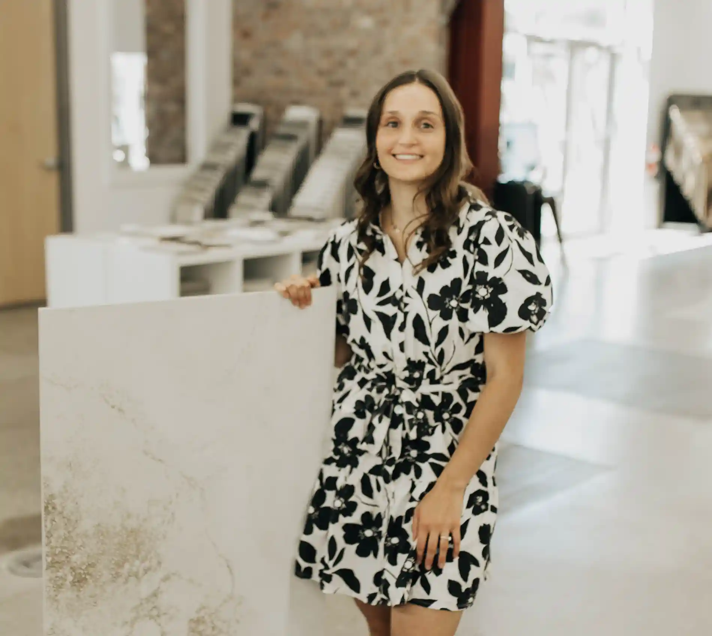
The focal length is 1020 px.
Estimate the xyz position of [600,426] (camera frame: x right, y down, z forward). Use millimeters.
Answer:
(1177, 523, 4922)

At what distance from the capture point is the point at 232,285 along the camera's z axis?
210 inches

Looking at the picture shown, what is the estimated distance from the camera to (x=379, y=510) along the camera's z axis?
189cm

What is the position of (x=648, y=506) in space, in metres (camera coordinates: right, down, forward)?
(1.11, 0.71, 3.88)

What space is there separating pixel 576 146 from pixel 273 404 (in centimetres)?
1111

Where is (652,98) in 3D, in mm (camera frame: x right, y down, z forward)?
(3759, -2779, 12992)

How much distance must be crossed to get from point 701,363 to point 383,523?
483cm

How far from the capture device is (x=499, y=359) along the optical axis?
1.80 meters

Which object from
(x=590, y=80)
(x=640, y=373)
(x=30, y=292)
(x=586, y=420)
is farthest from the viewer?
(x=590, y=80)

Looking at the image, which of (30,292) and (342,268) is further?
(30,292)

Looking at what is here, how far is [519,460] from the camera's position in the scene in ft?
14.4

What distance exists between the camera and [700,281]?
9250mm

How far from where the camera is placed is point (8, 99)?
733cm

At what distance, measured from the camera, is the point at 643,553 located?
3.45 metres

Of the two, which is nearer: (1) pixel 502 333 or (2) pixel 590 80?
(1) pixel 502 333

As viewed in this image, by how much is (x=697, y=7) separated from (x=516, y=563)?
462 inches

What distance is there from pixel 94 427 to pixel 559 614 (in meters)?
1.82

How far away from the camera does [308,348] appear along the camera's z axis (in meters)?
1.95

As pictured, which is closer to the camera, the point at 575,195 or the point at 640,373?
the point at 640,373

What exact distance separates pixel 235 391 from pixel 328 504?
294 mm

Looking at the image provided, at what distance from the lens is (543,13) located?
1149 cm

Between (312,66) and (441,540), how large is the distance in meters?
7.48

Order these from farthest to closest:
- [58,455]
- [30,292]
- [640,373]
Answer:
[30,292]
[640,373]
[58,455]
